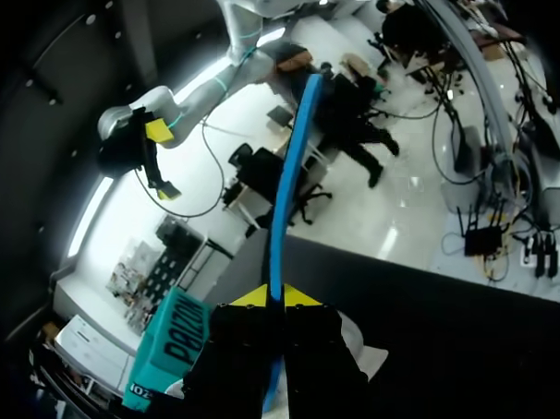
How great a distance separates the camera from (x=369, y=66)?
8.077 feet

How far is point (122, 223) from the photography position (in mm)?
2377

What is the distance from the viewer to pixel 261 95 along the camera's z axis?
10.422 feet

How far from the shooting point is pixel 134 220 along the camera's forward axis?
245.1 centimetres

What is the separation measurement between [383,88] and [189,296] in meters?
4.415

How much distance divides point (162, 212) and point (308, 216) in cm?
215.4

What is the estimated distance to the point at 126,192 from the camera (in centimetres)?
240.7

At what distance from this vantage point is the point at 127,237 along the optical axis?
94.37 inches

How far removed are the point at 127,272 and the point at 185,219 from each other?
142.9cm

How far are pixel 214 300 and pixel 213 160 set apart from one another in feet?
8.616

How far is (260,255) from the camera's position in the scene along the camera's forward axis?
59.6 cm

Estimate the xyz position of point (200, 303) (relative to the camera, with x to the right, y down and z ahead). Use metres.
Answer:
(-0.292, 0.343, 0.614)

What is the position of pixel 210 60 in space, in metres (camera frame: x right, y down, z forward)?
(-1.186, -2.578, 2.475)

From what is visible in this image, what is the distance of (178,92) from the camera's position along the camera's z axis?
230.7 centimetres

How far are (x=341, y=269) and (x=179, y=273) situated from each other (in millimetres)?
2630

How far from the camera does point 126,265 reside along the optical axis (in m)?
2.362

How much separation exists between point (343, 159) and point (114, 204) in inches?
143.00

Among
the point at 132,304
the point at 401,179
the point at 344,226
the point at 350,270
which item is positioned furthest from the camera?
the point at 132,304

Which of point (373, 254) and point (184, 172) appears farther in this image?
point (184, 172)

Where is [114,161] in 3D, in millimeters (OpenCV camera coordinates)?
(-259, -76, 216)

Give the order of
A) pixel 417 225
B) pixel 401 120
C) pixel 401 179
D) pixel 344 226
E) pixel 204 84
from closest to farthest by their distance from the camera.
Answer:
pixel 204 84, pixel 417 225, pixel 401 179, pixel 344 226, pixel 401 120

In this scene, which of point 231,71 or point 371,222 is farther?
point 371,222

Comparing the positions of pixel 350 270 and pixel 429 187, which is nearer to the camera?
pixel 350 270
